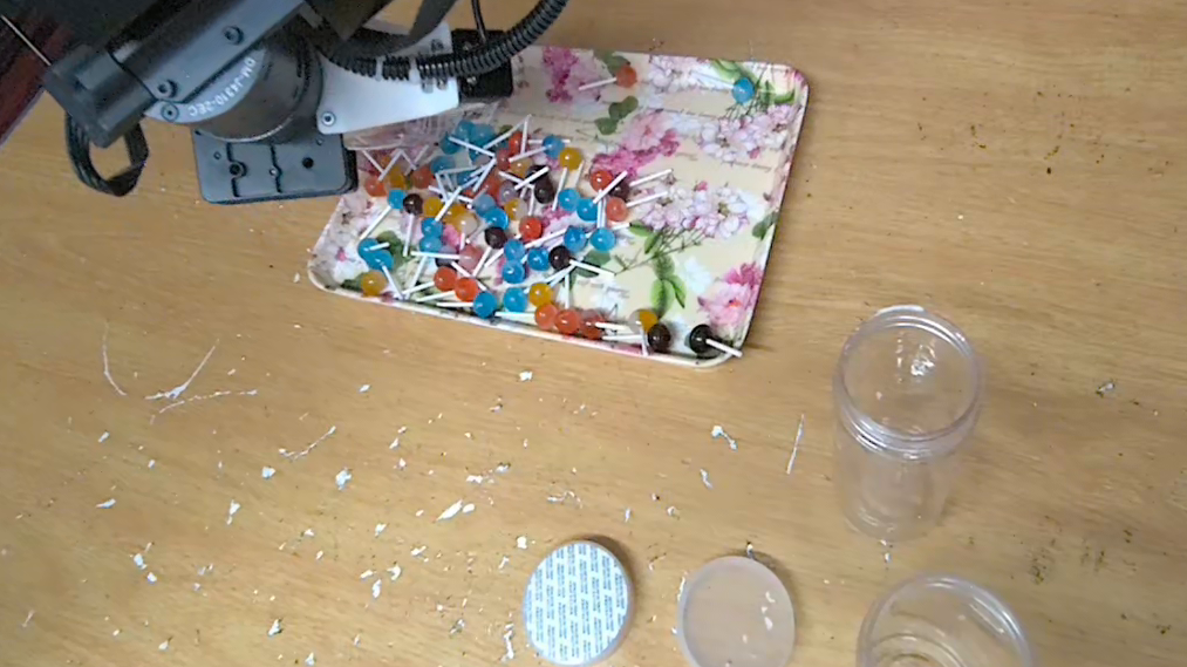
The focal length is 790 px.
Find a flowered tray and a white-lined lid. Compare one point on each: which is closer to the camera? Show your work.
Flowered tray: pixel (764, 219), depth ≈ 47.2 cm
White-lined lid: pixel (578, 599), depth ≈ 38.4 cm
Compare the depths: 38.4 < 47.2
Closer: white-lined lid
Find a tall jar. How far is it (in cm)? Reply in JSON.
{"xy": [902, 412], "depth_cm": 29.6}
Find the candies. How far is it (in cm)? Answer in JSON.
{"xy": [500, 230], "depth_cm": 51.1}
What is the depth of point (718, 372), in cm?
43.5
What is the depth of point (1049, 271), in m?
0.422
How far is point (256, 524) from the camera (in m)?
0.450
